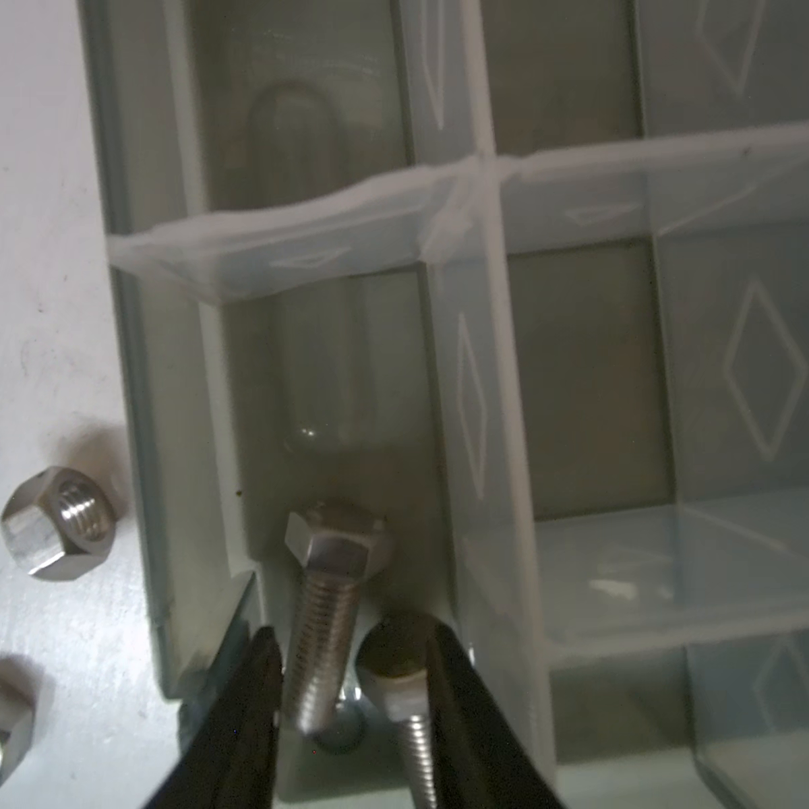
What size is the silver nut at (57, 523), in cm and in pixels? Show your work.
True size ≈ 2.5 cm
Opposite edges: (30, 479), (86, 571)
Size in the image = √((86 − 30)² + (571 − 479)²) = 108 px
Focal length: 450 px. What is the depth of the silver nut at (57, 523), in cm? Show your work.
Distance = focal length × true size ÷ size in the image = 450 × 2.5 ÷ 108 = 10.4 cm
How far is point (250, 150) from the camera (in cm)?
12.4
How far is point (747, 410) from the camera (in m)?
0.102
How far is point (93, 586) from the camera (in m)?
0.130
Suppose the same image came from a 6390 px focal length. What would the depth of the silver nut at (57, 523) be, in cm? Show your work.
Distance = focal length × true size ÷ size in the image = 6390 × 2.5 ÷ 108 = 147.9 cm
